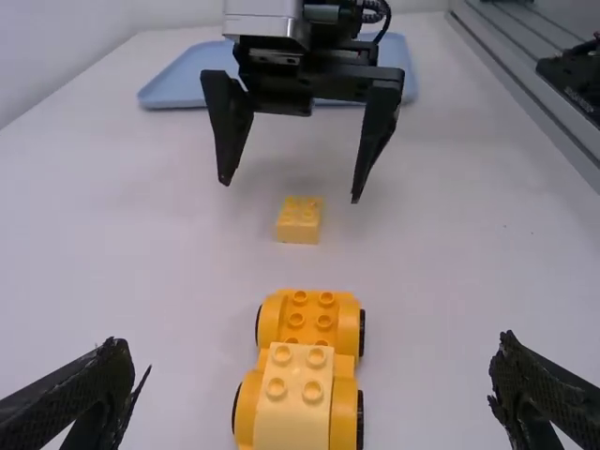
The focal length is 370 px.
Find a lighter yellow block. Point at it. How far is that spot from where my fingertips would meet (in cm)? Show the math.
Where the fingertips would meet: pixel (309, 361), depth: about 9.5 cm
Lighter yellow block: pixel (294, 398), depth: about 15.9 cm
Ahead = object depth - fingertip depth = 15.9 - 9.5 = 6.4 cm
Right of the fingertips: about -0.6 cm
Down from the fingertips: about 4.0 cm
Straight-line distance = sqrt(ahead^2 + right^2 + down^2) = sqrt(6.4^2 + (-0.6)^2 + 4.0^2) = 7.6 cm
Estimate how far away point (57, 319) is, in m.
0.246
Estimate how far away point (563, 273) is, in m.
0.246
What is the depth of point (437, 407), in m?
0.189
